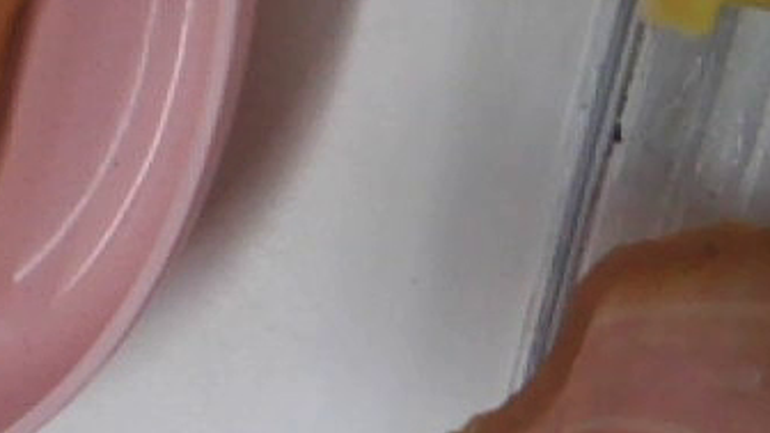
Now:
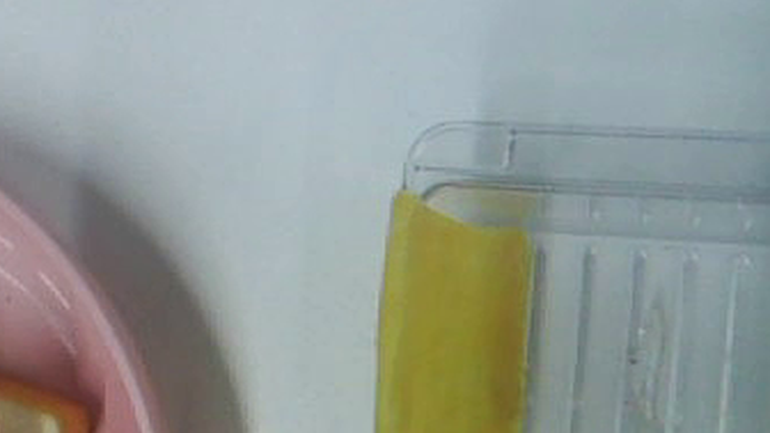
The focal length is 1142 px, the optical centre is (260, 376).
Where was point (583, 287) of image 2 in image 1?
out of view
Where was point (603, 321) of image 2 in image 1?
out of view
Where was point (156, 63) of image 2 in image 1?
out of view
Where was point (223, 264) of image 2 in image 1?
out of view
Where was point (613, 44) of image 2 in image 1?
out of view
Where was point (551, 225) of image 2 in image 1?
out of view
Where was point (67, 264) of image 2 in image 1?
out of view
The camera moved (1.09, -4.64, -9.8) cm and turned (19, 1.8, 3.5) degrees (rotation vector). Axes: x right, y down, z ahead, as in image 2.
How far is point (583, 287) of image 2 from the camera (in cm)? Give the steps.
Same point in image 1: out of view, so can't triangulate
Depth by eye ≈ 26.8 cm
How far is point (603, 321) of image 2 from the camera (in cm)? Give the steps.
Same point in image 1: out of view, so can't triangulate
Depth by eye ≈ 26.8 cm
